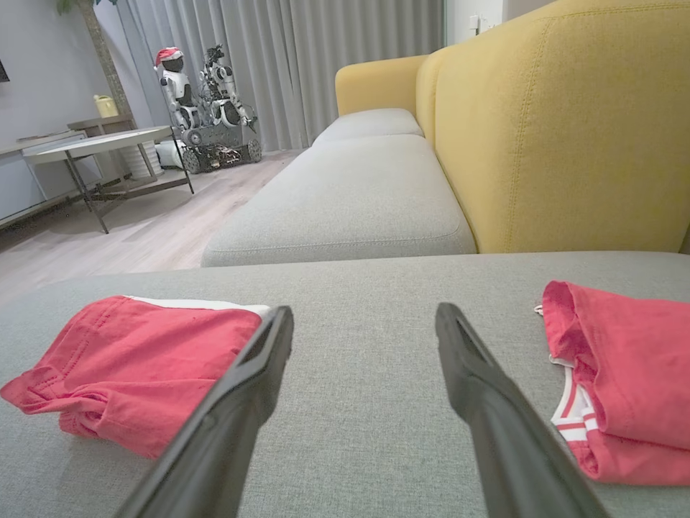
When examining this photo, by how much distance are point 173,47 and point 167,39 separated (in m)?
0.246

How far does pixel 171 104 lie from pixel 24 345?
3641 millimetres

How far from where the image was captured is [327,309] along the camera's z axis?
387mm

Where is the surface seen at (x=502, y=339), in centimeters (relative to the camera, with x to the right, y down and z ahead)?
(14.1, 7.3, 30.8)

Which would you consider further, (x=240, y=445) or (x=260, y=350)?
(x=260, y=350)

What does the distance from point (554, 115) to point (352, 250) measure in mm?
374

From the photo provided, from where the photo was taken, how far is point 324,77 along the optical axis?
3570 mm

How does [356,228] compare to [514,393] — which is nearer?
[514,393]

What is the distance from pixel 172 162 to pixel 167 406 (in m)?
3.776

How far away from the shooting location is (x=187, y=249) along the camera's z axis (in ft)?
5.440

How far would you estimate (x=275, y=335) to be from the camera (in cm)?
9.2

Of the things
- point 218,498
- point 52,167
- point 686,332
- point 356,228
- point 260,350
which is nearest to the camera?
point 218,498

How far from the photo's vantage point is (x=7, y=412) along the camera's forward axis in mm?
315

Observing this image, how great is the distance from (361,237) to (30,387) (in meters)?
0.513

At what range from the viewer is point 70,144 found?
2261 mm

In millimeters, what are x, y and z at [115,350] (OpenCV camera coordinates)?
(-188, 75, 289)

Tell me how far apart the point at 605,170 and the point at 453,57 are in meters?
0.780

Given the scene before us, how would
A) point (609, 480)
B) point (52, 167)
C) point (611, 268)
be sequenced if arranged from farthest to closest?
point (52, 167) → point (611, 268) → point (609, 480)

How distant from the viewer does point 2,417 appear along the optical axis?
1.018 feet

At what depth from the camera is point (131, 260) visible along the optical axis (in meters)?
1.627

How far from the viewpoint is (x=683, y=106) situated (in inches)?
17.70

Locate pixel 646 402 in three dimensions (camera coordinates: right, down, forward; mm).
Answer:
(188, 89, 202)

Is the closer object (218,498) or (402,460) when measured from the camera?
(218,498)
